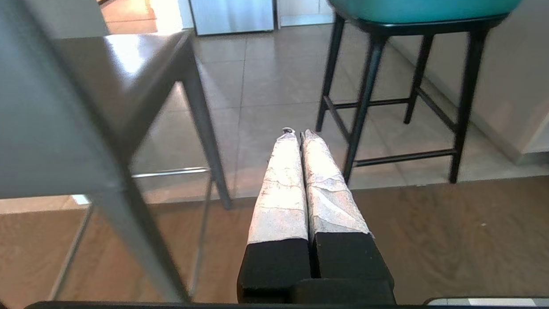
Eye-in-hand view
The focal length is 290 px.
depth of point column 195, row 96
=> Approx. 65.9 cm.
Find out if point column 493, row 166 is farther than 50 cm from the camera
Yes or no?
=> Yes.
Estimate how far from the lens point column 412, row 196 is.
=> Approx. 97.7 cm.
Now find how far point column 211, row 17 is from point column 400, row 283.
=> Approx. 221.2 cm.
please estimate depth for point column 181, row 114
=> Approx. 144.7 cm.
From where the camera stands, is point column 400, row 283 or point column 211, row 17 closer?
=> Point column 400, row 283.
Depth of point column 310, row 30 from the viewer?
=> Approx. 231.9 cm.
